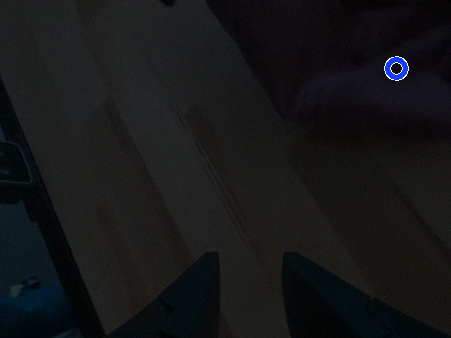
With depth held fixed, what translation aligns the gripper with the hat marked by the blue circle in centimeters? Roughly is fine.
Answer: 8 cm to the right and 6 cm up
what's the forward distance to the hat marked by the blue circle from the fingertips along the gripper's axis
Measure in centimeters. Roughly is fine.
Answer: Around 10 cm
